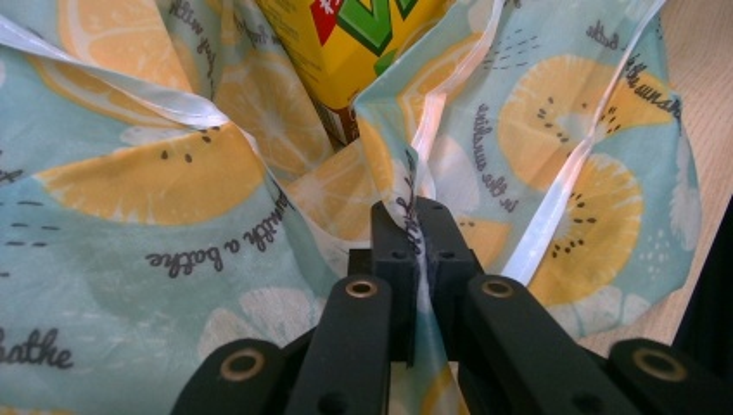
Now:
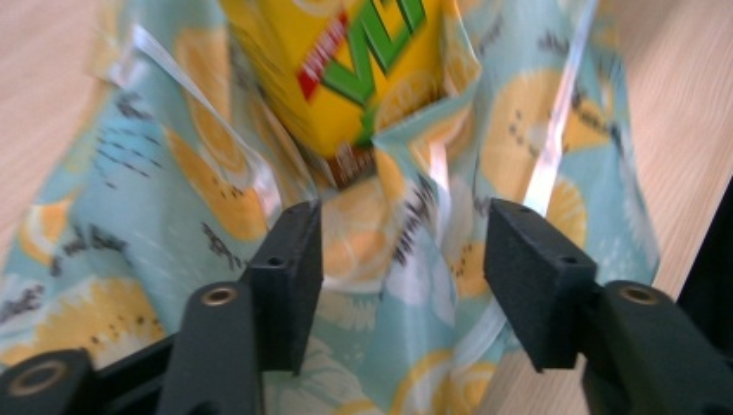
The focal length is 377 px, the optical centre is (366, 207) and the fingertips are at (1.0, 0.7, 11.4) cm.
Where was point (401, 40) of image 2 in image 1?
out of view
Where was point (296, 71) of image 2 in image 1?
[310, 4]
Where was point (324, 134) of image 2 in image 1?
[337, 84]
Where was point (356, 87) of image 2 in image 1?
[373, 28]
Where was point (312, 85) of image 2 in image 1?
[326, 20]
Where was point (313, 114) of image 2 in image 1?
[326, 58]
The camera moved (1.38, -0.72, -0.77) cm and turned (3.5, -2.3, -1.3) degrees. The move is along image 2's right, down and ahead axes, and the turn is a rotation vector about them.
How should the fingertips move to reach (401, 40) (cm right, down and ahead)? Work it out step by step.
Match in image 1: out of view, so can't triangulate
Depth by eye ≈ 13.7 cm
Right of the camera = (x - centre x) * depth / focal length = (401 - 366) * 13.7 / 377 = 1.3 cm
Down from the camera = (y - centre y) * depth / focal length = (40 - 207) * 13.7 / 377 = -6.1 cm
Offset = (right, down, depth) - fingertips = (1.3, -6.1, 13.7) - (1.0, 0.7, 11.4) = (0.3, -6.8, 2.3) cm
Between the fingers? no
